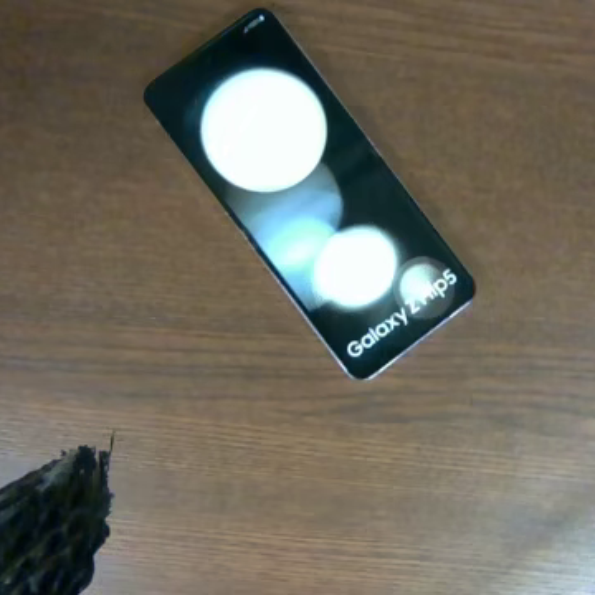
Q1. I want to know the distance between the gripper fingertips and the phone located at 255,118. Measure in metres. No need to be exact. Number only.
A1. 0.19

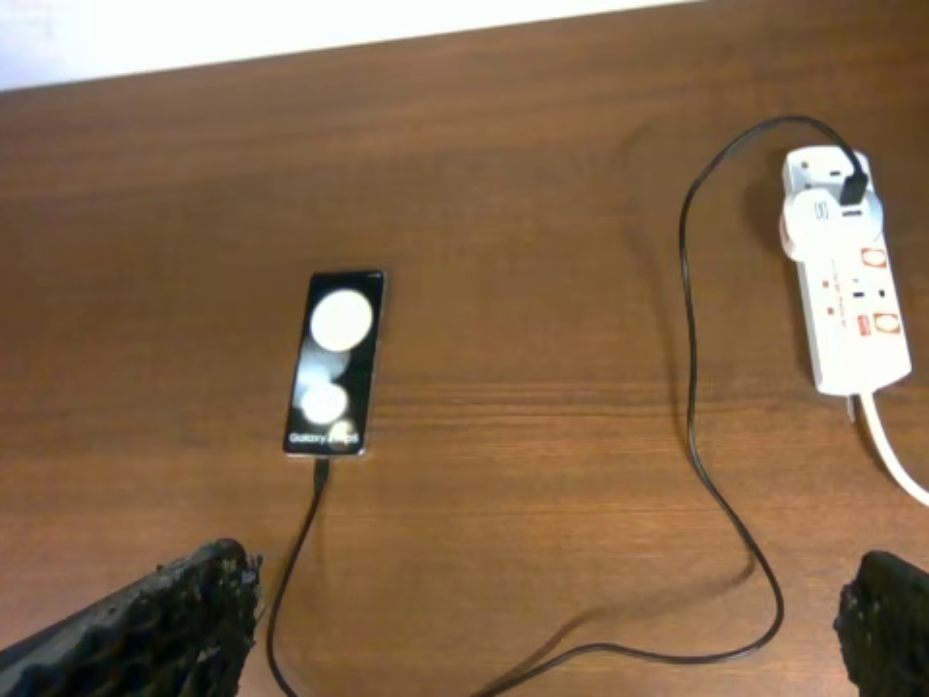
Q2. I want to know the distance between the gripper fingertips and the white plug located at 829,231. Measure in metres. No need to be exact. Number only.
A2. 0.44

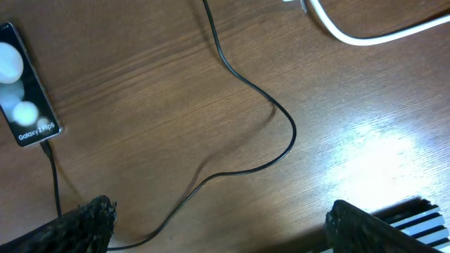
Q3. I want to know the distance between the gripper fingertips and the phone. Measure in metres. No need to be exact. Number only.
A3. 0.37

